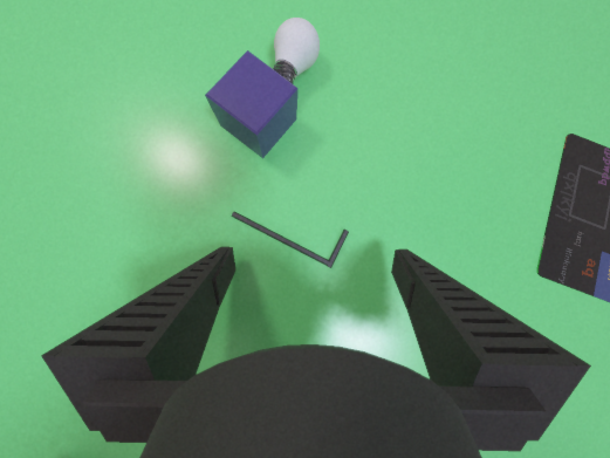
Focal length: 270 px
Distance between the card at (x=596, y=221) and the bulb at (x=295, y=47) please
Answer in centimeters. 18.5 cm
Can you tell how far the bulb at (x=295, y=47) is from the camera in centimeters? 12.6 cm
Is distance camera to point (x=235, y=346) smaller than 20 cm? yes
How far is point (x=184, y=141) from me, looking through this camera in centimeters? 13.8 cm
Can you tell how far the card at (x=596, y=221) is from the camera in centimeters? 14.5 cm
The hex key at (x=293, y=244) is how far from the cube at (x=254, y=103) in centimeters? 6.5 cm
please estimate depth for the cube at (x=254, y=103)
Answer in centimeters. 11.3 cm
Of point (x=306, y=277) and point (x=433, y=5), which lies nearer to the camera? point (x=306, y=277)
